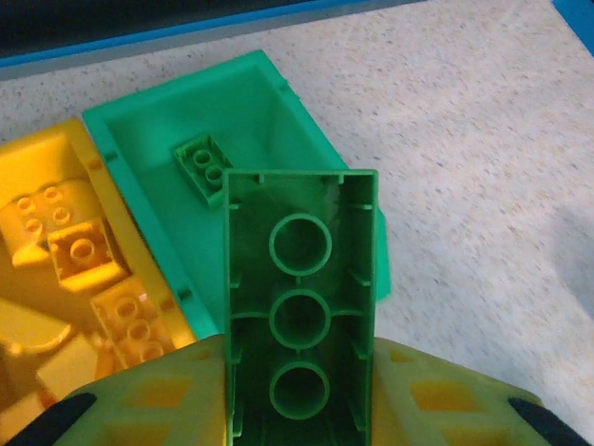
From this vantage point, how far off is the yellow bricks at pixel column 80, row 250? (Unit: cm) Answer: 21.9 centimeters.
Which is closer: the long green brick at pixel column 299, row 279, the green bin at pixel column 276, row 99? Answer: The long green brick.
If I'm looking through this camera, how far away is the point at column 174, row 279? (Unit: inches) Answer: 7.2 inches.
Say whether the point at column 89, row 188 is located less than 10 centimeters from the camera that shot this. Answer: No.
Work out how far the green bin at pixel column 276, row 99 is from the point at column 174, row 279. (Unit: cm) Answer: 13.2 centimeters.
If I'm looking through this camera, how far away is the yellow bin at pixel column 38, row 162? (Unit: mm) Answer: 210 millimeters.
